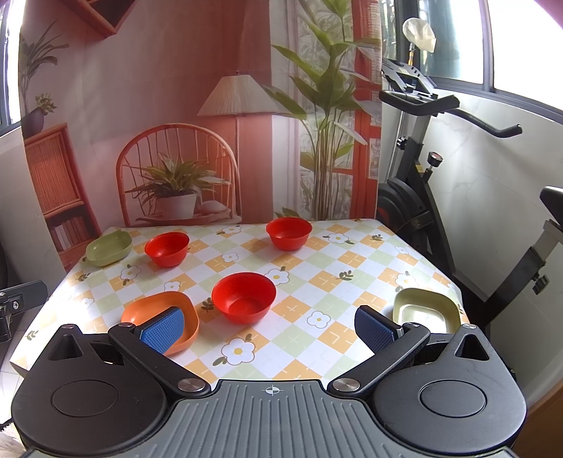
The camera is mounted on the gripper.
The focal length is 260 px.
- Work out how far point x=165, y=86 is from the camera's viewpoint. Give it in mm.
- 615 mm.
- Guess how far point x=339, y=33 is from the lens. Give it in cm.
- 60.9 cm.
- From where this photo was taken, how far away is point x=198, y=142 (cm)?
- 73.9 cm.
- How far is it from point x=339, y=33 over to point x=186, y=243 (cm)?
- 79.4 cm.
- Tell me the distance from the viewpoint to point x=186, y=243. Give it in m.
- 0.630 m.
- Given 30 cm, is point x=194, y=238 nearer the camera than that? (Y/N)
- N.
